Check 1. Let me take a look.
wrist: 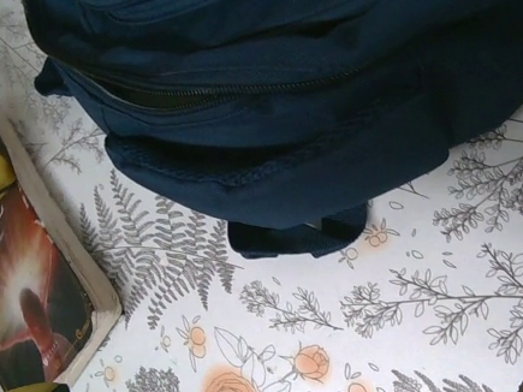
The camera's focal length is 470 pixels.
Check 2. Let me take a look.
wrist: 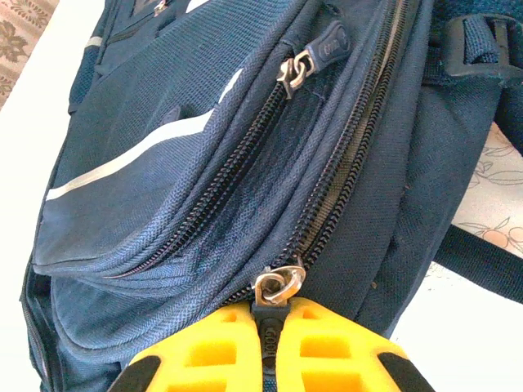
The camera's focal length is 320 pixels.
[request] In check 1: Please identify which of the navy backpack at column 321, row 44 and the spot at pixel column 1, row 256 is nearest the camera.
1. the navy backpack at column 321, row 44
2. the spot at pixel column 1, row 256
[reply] 1
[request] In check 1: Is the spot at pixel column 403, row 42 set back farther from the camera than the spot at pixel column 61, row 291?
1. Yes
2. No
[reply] 2
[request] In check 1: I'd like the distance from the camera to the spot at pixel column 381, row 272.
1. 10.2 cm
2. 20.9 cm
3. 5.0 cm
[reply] 2
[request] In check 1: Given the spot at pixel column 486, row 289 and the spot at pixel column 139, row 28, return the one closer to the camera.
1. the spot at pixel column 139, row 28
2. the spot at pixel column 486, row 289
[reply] 2
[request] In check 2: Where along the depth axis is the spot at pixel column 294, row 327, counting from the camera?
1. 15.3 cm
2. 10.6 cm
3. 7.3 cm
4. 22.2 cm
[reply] 3
